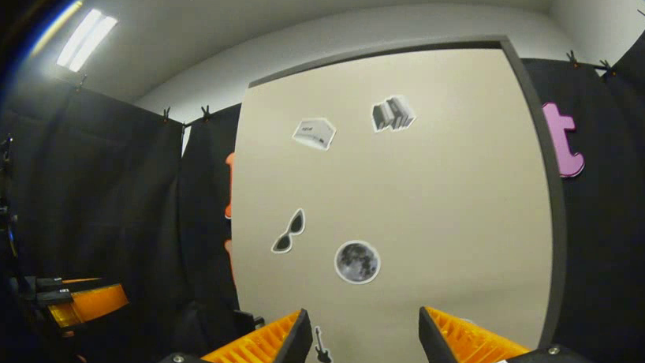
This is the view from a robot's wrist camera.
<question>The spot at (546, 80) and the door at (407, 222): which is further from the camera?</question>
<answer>The spot at (546, 80) is more distant.</answer>
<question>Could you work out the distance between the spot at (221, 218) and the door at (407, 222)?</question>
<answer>My estimate is 74.1 centimetres.</answer>
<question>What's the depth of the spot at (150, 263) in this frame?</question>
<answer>Depth: 83.5 centimetres.</answer>
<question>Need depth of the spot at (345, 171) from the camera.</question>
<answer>It's 28.6 centimetres away.</answer>
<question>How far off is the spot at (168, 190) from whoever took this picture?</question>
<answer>Looks like 87.8 centimetres.</answer>
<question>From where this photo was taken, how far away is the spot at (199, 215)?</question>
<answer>Somewhere near 84.7 centimetres.</answer>
